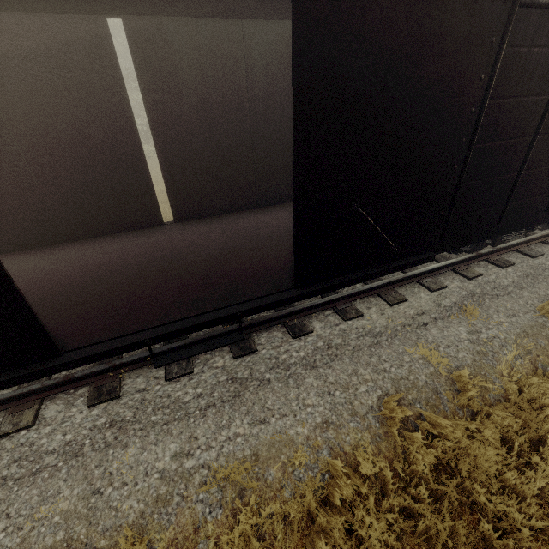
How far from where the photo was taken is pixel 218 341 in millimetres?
3443

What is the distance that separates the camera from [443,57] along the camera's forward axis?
2.91 meters

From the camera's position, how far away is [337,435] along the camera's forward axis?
358 centimetres

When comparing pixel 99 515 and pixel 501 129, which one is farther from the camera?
pixel 501 129

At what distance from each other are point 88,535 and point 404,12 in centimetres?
599

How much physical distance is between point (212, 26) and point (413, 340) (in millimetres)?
6387

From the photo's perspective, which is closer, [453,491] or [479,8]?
[479,8]

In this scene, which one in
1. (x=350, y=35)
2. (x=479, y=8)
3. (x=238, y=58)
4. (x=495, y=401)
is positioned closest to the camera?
(x=350, y=35)

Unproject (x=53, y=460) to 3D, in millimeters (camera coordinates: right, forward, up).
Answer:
(-2700, 3355, -2270)

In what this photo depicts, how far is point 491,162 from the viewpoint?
4004 mm

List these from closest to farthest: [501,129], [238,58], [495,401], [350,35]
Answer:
[350,35]
[501,129]
[495,401]
[238,58]

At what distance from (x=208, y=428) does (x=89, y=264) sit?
3.29m

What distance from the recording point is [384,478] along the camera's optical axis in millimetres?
3359

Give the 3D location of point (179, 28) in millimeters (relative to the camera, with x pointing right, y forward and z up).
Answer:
(-1565, 4531, 4057)

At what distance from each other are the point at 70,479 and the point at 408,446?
4117mm

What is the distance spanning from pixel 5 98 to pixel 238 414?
587 cm

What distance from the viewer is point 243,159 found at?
5922mm

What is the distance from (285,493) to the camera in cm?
320

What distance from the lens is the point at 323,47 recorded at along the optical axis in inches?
95.9

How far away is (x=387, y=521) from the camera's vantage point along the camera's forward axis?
3.07m

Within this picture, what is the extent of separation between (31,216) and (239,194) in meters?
3.92

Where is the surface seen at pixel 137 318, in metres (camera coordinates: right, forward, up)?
(-1.69, 3.39, -0.55)

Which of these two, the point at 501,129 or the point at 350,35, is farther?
the point at 501,129
